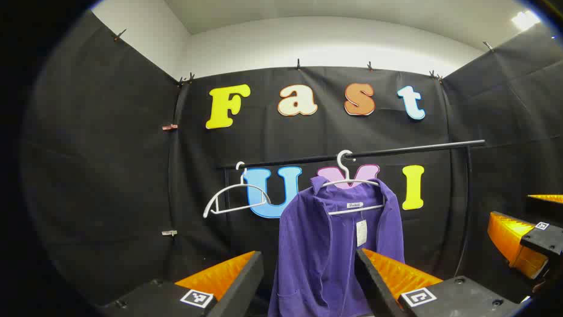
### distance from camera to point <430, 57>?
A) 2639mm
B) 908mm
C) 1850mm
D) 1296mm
D)

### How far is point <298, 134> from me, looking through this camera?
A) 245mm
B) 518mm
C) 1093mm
C)

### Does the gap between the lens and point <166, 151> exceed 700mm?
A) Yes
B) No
A)

